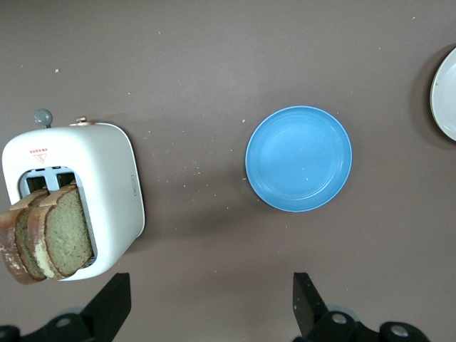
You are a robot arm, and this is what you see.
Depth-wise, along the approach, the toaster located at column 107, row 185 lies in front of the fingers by 23 centimeters.
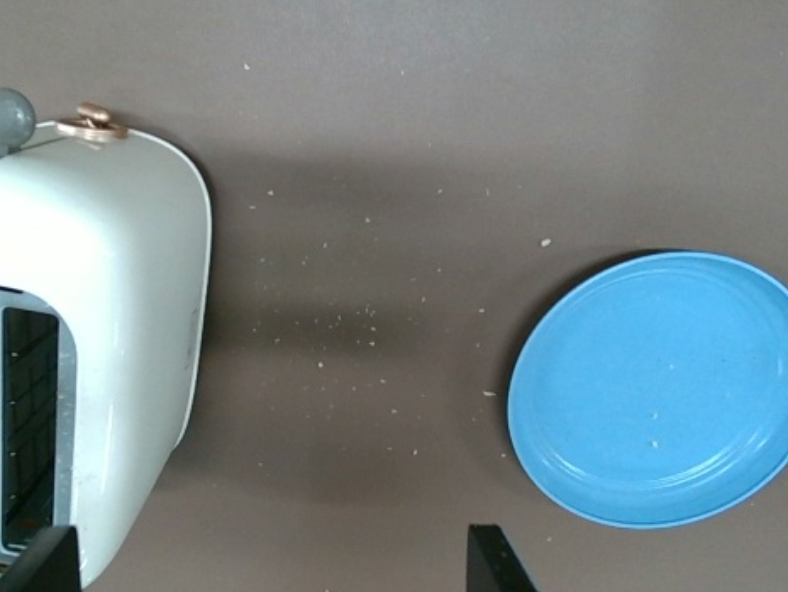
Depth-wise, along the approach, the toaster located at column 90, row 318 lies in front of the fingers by 12 centimeters.
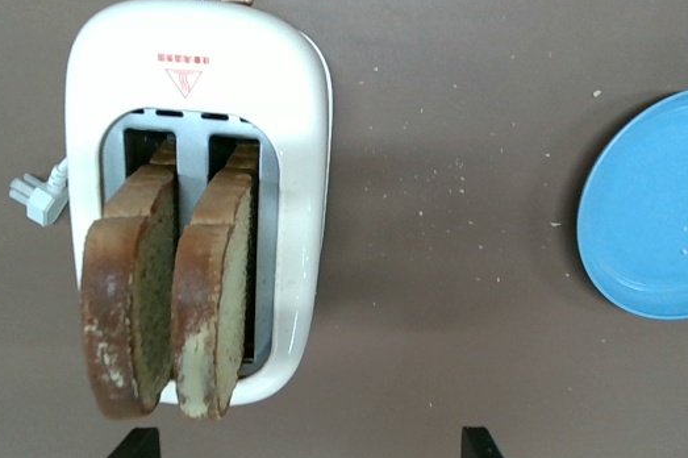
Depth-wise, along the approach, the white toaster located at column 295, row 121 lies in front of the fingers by 9 centimeters.
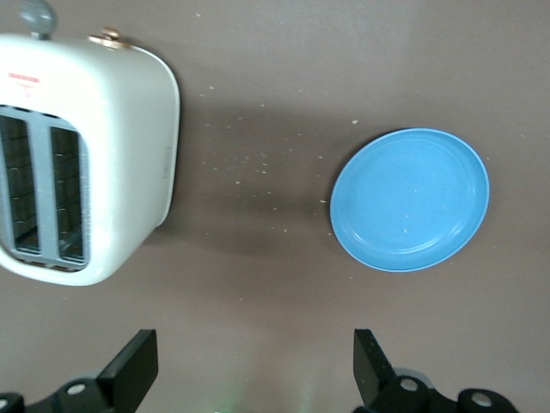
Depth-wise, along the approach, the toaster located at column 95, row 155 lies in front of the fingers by 11 centimeters.
